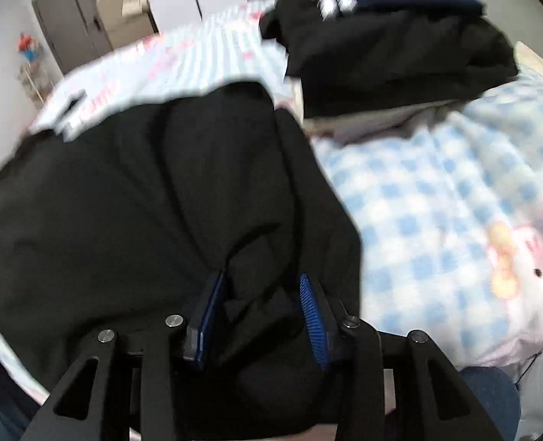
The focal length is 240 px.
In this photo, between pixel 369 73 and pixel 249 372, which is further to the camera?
pixel 369 73

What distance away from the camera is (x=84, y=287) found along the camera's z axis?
0.363 ft

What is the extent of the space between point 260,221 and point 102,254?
0.351ft

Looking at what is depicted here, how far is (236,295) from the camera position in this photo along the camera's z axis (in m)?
0.113

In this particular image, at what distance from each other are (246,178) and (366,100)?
5.19 inches

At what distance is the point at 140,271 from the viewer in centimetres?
12.4

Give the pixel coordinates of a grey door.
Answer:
(69,19)

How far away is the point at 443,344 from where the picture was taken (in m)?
0.107

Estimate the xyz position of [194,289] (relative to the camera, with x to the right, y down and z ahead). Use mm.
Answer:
(-43, 39, 123)

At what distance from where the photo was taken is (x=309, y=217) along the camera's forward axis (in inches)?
5.68

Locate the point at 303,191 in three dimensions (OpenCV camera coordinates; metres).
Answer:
(0.021, -0.019, 0.153)

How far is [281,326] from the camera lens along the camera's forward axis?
104mm

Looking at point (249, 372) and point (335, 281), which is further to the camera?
point (335, 281)

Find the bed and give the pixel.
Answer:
(435,198)

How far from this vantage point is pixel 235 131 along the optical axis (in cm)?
16.3

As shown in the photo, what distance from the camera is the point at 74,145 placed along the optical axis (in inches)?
6.97

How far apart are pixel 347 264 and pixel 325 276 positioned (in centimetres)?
1.7

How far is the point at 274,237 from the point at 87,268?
12.4 centimetres
